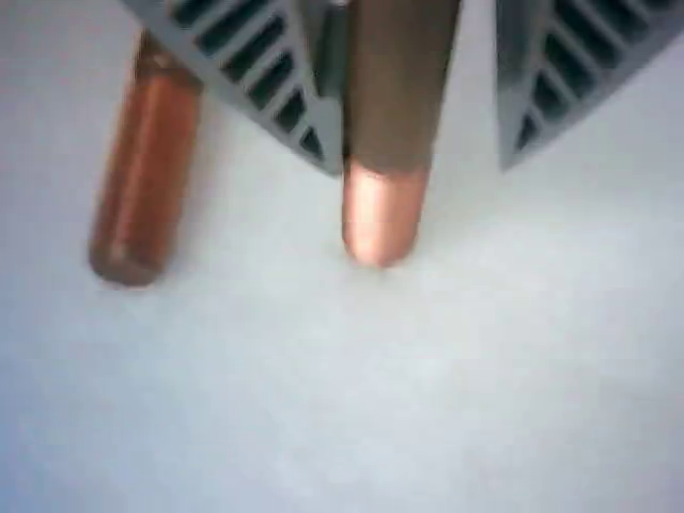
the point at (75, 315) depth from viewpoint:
15.7 centimeters
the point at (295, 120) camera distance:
8.9 centimeters
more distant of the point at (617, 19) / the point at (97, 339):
the point at (97, 339)
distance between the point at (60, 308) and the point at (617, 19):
16.6 centimeters
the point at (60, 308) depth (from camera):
15.8 centimeters
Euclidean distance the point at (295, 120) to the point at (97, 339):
11.0 centimeters
